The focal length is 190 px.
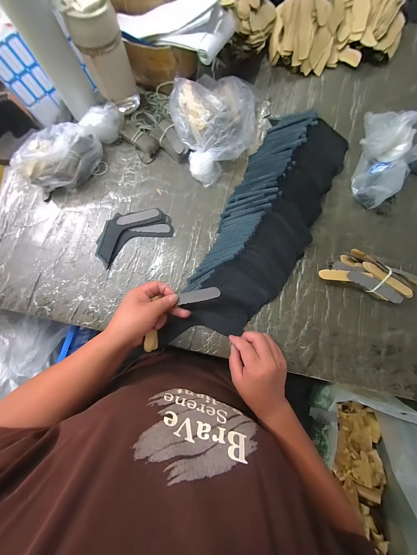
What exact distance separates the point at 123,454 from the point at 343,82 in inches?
30.63

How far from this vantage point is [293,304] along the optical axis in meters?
0.36

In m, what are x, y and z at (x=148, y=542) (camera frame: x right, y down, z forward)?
(-0.044, 0.197, 0.143)

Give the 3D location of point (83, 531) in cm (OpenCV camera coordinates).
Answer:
(-8.7, 17.8, 13.4)

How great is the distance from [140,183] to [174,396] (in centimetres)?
40.7

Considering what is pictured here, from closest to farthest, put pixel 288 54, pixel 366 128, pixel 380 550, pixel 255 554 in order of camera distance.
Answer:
pixel 255 554, pixel 366 128, pixel 288 54, pixel 380 550

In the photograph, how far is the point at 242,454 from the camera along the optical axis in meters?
0.21

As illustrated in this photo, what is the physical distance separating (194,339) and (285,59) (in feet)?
2.12

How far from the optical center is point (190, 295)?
32.3 centimetres

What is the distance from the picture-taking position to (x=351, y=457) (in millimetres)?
549

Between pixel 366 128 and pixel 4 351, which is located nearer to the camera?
pixel 366 128

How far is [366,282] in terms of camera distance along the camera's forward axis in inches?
13.22

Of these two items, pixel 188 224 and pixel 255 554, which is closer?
pixel 255 554

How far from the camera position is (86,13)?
0.959 ft

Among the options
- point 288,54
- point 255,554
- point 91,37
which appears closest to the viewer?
point 255,554

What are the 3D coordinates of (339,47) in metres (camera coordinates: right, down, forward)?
(0.299, -0.523, 0.436)

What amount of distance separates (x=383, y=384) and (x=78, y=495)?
45.0 centimetres

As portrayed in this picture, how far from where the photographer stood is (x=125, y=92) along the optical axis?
0.40 m

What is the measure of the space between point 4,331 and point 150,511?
653 mm

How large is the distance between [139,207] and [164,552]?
452mm

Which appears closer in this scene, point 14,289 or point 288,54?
point 14,289

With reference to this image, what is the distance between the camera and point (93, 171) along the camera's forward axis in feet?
1.35

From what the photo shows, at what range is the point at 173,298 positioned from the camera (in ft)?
1.05
